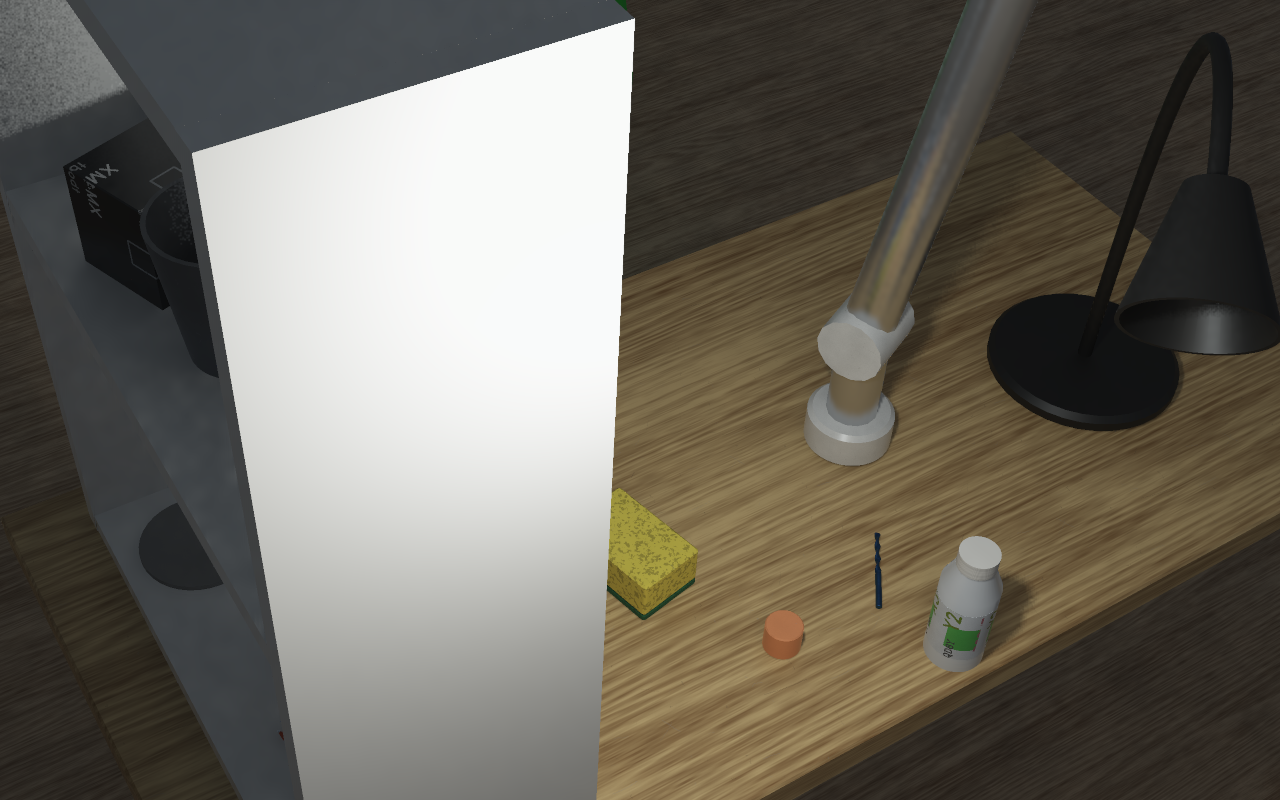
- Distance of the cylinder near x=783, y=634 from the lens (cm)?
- ~125 centimeters
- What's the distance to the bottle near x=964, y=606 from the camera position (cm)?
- ~121 centimeters
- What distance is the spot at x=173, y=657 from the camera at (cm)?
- ~122 centimeters
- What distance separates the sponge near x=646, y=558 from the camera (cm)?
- ~127 centimeters
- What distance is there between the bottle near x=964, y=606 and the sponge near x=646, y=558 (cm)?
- ~24 centimeters
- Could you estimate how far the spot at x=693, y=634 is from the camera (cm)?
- ~127 centimeters
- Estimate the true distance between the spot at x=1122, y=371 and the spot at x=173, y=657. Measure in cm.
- ~82 centimeters
